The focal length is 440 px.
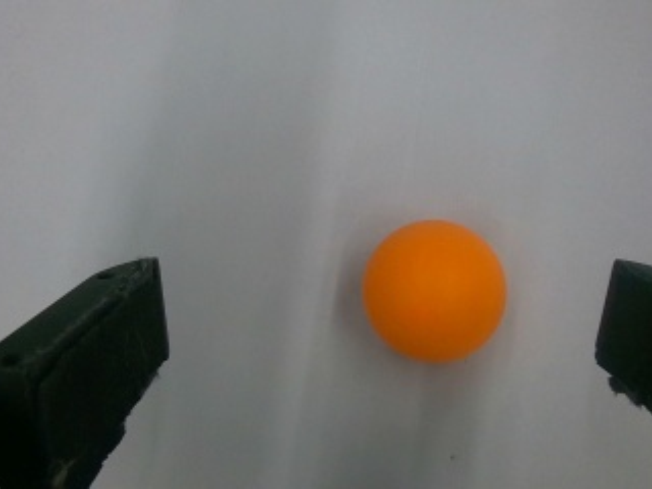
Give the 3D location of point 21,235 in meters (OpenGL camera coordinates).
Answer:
(-0.126, 0.004, -0.187)

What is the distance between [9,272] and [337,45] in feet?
0.529

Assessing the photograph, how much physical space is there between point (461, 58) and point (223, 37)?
0.093m

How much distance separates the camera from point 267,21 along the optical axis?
17.3 centimetres

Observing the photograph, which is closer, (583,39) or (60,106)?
(583,39)

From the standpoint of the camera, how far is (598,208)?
0.463 ft

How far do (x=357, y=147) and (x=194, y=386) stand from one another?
106 millimetres

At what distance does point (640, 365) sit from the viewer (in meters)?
0.071

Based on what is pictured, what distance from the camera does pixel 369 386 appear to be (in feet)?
0.495

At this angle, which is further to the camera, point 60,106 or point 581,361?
point 60,106

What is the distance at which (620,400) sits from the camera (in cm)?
13.4

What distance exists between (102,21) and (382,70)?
0.400 ft

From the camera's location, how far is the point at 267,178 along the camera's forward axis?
0.546 feet

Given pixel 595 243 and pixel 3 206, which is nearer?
pixel 595 243

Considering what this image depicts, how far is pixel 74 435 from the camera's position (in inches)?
2.43

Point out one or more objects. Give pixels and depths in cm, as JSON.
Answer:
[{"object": "orange ball", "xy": [435, 292], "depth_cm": 11.2}]

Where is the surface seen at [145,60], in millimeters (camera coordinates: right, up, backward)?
(-73, 75, -183)

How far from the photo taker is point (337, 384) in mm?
153
